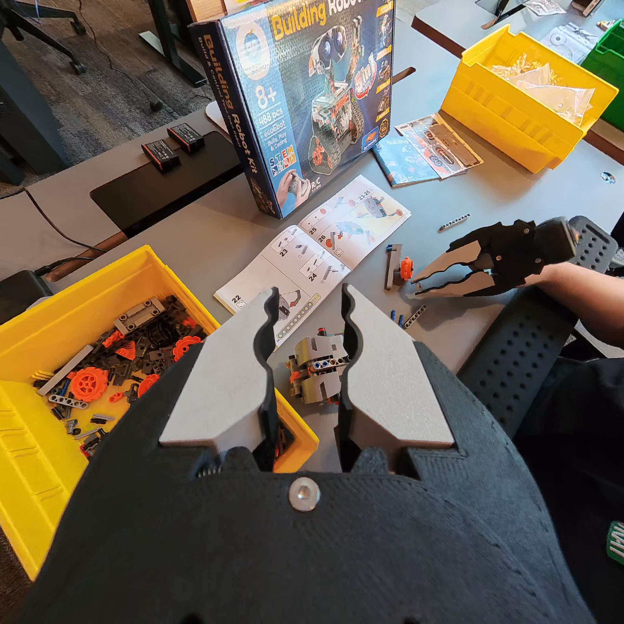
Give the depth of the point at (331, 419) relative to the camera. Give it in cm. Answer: Close to 34.9 centimeters.
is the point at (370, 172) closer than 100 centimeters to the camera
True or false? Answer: true
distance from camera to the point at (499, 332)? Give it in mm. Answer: Maybe 406 millimeters.
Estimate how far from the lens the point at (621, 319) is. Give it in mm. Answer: That's 386 millimeters.
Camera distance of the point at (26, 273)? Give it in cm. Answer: It's about 34.5 centimeters away.
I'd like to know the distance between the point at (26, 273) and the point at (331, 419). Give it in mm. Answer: Roughly 446 millimeters.
